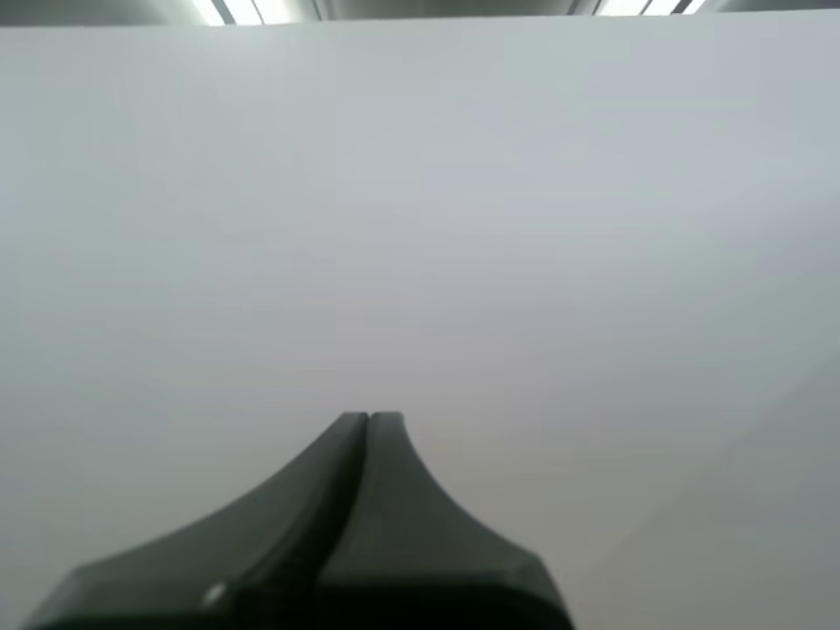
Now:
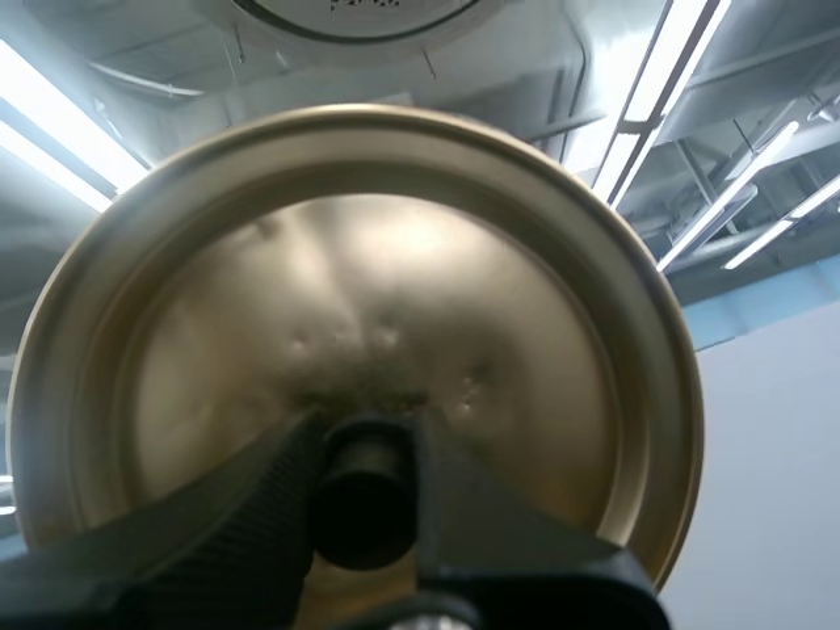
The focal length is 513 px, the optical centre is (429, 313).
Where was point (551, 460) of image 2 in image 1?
out of view
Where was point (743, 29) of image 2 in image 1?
out of view
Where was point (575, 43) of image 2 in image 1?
out of view
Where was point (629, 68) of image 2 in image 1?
out of view
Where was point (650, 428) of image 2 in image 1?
out of view
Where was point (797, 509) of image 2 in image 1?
[678, 158]
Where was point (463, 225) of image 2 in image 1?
out of view
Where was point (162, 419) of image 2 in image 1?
out of view
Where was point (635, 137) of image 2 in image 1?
out of view
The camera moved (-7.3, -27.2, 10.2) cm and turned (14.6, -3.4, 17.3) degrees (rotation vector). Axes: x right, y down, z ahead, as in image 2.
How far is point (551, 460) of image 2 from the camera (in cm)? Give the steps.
Same point in image 1: out of view, so can't triangulate
Depth ≈ 14.2 cm
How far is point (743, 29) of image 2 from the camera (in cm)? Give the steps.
Same point in image 1: out of view, so can't triangulate
Depth ≈ 184.0 cm
